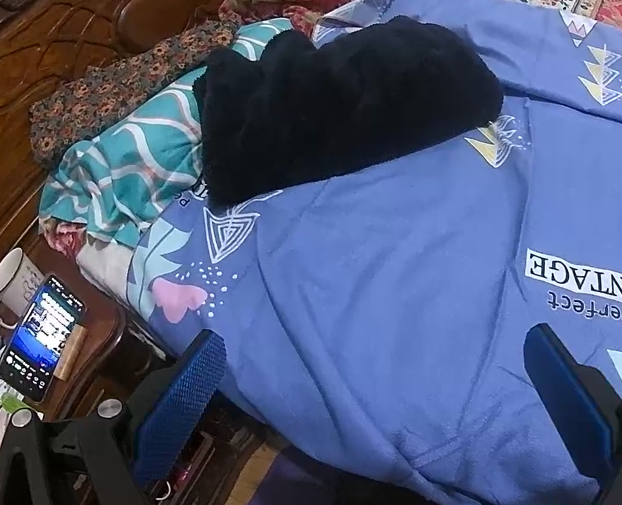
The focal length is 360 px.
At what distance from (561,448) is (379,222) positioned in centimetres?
31.9

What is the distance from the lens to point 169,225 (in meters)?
0.50

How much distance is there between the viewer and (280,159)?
47.3 centimetres

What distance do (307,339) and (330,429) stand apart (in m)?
0.09

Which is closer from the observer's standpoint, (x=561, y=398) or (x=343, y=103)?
(x=561, y=398)

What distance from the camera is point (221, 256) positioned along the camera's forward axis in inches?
17.64

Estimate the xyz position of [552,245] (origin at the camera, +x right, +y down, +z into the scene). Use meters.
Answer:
(0.267, -0.004, 0.335)

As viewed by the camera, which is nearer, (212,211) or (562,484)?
(562,484)

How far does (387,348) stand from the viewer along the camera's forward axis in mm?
318

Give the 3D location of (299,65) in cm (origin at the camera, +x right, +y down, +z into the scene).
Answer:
(-2.5, -27.1, 47.8)

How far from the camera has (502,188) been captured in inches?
16.14

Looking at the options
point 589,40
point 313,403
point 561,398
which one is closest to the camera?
point 561,398

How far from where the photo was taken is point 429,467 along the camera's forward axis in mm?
249

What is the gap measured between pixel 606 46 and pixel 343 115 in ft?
1.86

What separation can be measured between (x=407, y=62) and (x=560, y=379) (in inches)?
20.93

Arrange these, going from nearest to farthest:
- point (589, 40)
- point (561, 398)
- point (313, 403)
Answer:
point (561, 398), point (313, 403), point (589, 40)

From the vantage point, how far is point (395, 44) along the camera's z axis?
1.663 ft

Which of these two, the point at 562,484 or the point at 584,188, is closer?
the point at 562,484

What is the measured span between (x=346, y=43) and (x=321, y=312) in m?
0.45

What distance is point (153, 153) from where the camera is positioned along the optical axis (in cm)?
48.5

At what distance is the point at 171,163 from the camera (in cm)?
50.4

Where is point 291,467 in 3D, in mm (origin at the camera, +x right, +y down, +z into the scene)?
(-67, 515, 755)

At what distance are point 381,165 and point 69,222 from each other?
579mm
